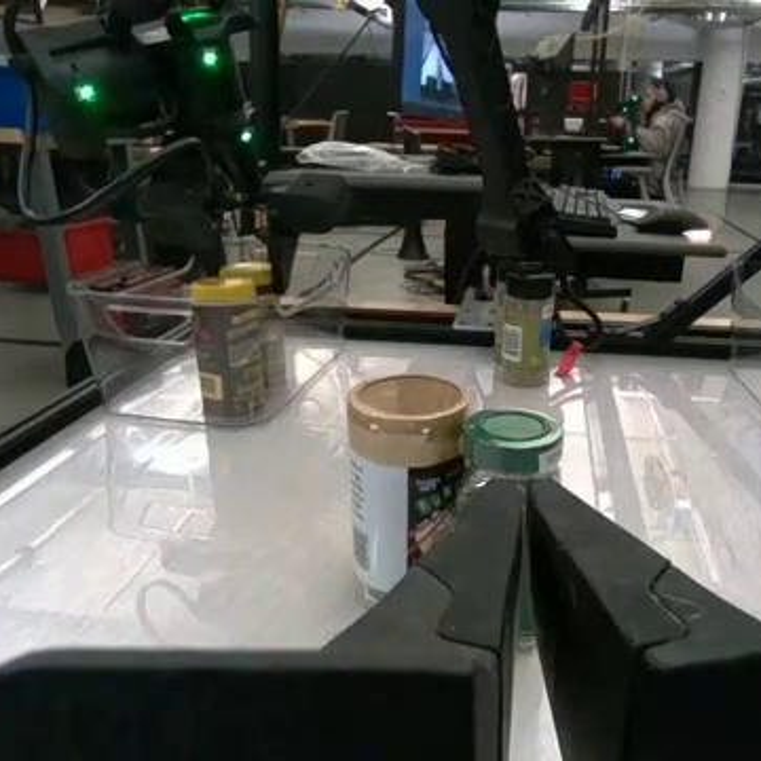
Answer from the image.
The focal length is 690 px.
If the tan-lidded jar seen at [404, 409] and the green-lidded jar seen at [531, 451] traded places in a tray, with the green-lidded jar seen at [531, 451] moving to where the tan-lidded jar seen at [404, 409] is, which way in the image would the green-lidded jar seen at [531, 451] move, left or right? left
Seen from the camera, does reaching the green-lidded jar seen at [531, 451] from its right put the hand between the tan-lidded jar seen at [404, 409] and the green-lidded jar seen at [531, 451]? no
